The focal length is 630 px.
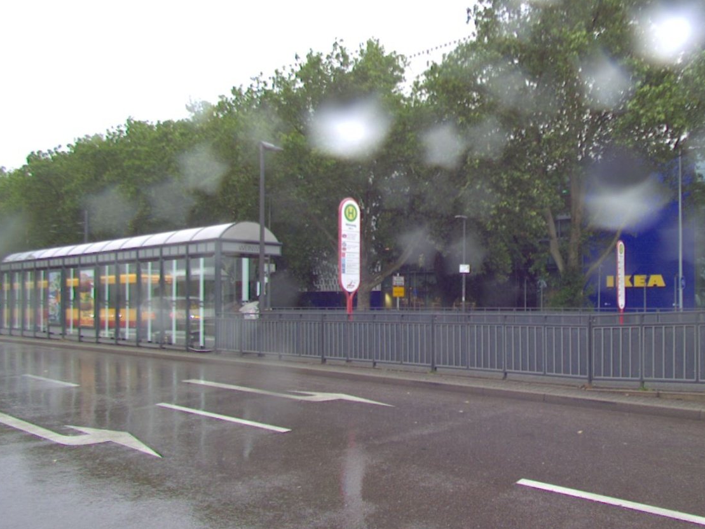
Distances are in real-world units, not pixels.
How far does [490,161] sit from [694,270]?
29.0 meters

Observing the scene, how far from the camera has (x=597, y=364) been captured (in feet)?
26.5

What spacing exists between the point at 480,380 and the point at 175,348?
9.88 meters

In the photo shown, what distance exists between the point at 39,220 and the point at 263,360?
6134 centimetres

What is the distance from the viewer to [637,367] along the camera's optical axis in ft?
25.1

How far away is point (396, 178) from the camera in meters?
44.8

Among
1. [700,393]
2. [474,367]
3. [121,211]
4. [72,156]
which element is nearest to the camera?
[700,393]

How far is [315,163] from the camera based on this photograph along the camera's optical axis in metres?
39.2

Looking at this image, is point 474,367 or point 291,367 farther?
point 291,367

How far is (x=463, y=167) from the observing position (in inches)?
1365

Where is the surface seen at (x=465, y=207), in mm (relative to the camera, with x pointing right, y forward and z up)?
(7094, 39316, 3468)

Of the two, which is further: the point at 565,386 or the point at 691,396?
the point at 565,386

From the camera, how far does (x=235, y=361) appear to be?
14.0 metres

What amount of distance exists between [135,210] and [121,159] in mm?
4570

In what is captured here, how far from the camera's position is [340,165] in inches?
1550

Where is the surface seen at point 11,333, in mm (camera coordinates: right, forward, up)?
(-13071, 26684, -2640)

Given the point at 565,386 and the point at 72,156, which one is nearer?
the point at 565,386

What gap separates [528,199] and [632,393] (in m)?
25.0

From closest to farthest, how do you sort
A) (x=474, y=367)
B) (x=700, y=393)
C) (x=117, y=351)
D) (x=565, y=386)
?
(x=700, y=393)
(x=565, y=386)
(x=474, y=367)
(x=117, y=351)

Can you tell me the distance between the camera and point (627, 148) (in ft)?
84.9

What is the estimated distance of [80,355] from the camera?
1862 cm

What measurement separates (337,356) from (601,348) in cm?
540

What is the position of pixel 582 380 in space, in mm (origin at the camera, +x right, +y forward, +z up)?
(3158, 8340, -1548)
